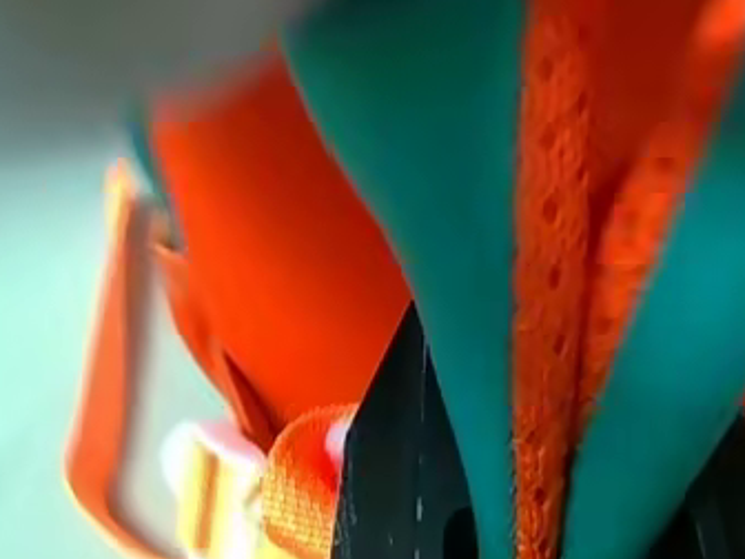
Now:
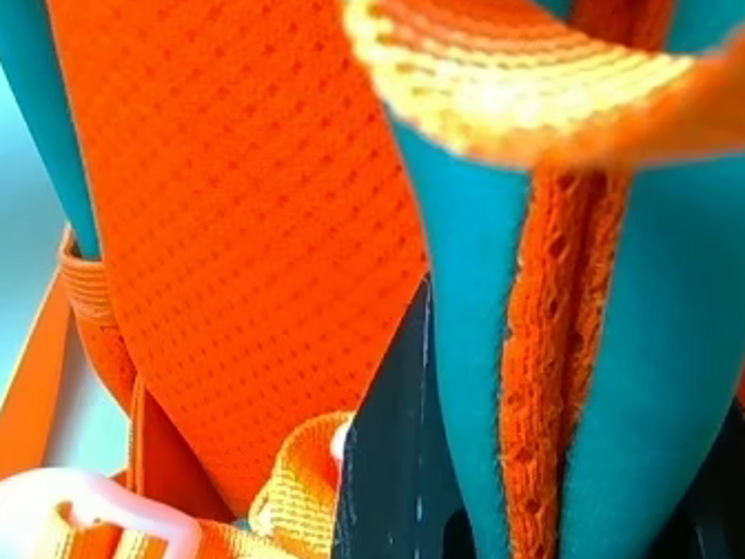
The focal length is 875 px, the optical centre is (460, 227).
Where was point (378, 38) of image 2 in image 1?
moved
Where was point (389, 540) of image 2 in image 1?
on the gripper
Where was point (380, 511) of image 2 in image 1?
on the gripper
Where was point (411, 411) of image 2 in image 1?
on the gripper
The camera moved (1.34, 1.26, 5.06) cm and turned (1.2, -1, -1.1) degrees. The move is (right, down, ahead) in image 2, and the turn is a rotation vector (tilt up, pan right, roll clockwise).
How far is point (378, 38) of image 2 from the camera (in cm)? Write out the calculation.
In image 1: it moved, so can't triangulate
Depth by eye: about 4.9 cm
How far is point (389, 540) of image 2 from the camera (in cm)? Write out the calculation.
In image 1: it moves with the camera, so can't triangulate
Depth by eye: about 7.7 cm
